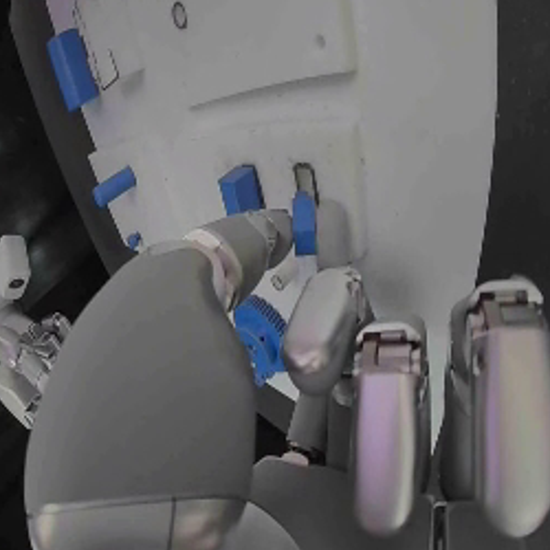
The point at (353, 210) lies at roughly 0.13 meters from the camera.
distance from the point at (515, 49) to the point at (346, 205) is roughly 0.08 meters
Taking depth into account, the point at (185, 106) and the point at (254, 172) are 0.07 meters apart.
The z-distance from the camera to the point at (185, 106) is 0.17 meters.
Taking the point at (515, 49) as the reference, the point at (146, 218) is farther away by 0.22 meters.
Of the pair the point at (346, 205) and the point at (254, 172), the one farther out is the point at (254, 172).
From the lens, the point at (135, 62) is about 0.17 meters away.
